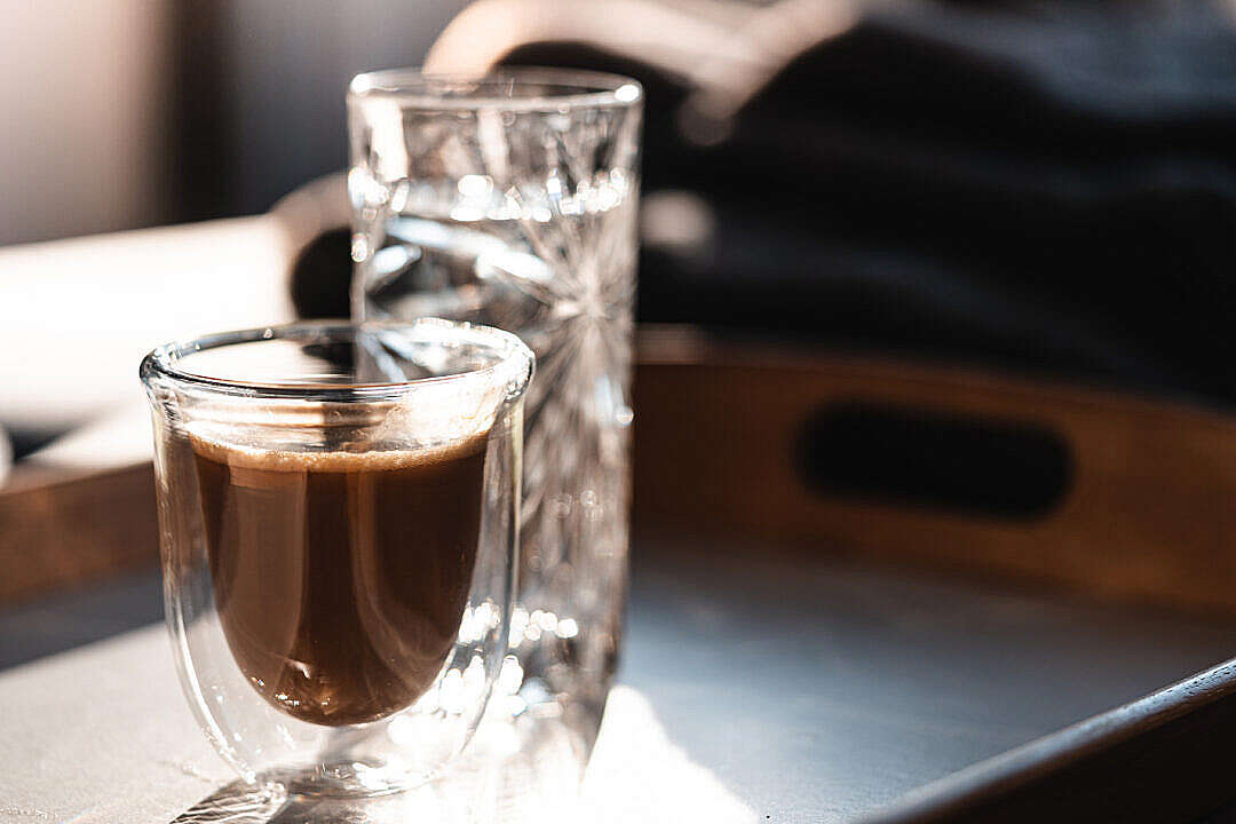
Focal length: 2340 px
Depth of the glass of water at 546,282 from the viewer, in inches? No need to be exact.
19 inches
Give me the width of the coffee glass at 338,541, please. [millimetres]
64 millimetres
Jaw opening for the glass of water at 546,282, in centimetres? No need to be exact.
6 centimetres
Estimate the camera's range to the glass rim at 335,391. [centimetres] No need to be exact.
40 centimetres
